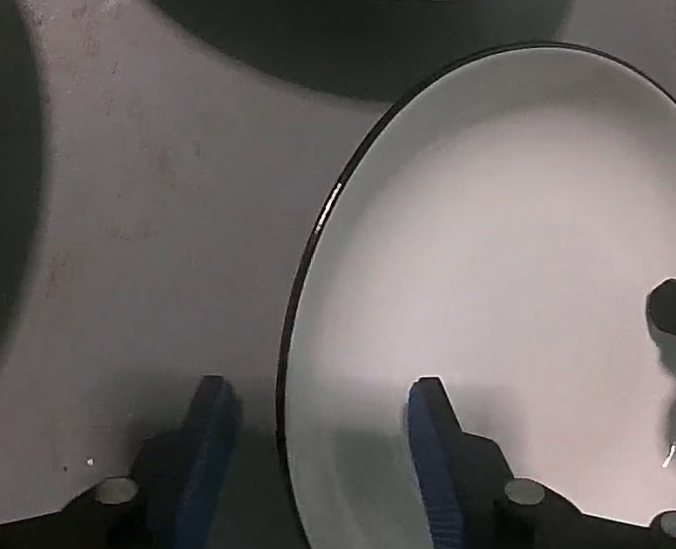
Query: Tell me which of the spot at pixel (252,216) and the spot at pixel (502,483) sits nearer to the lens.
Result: The spot at pixel (502,483).
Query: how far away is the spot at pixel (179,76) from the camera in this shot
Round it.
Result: Around 13 centimeters.
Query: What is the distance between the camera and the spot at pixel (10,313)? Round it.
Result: Around 11 centimeters.
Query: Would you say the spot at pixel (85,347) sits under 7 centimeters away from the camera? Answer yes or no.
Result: No.
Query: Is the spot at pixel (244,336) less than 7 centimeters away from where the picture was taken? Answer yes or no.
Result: No.
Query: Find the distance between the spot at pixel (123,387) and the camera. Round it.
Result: Around 12 centimeters.
